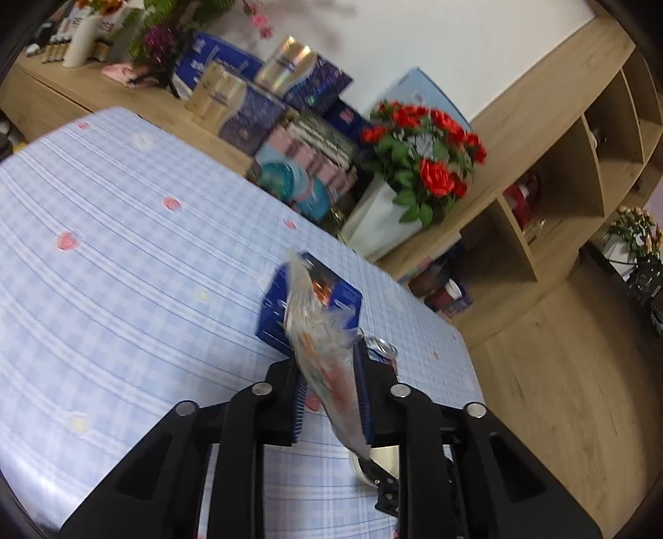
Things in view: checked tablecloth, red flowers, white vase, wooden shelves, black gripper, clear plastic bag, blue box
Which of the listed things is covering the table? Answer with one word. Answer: Tablecloth
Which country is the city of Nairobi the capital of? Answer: Nairobi is the capital of Kenya.
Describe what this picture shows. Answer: A black gripper reaches over a table with a blue and white checked cloth, where a clear plastic packet and a blue box sit, with red flowers, stacked boxes and wooden shelves behind.
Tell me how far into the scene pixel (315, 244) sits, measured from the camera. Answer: 48.3 cm
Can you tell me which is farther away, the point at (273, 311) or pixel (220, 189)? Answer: pixel (220, 189)
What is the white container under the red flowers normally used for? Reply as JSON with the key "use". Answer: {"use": "holding flowers or plants"}
